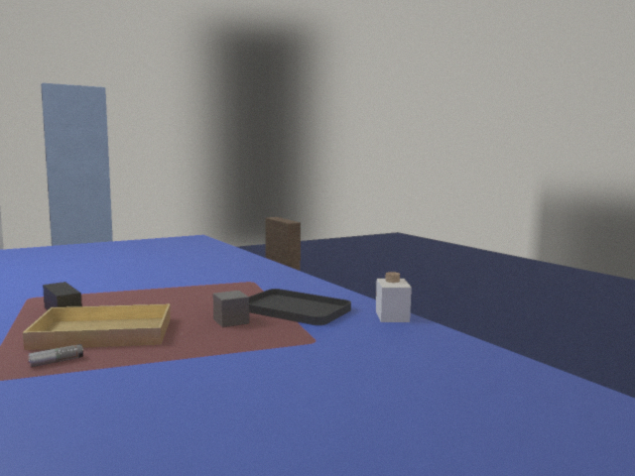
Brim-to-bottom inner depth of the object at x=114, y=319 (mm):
24
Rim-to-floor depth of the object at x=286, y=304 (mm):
12
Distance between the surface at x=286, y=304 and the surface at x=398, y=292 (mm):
218
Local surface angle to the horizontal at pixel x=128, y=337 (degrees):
90
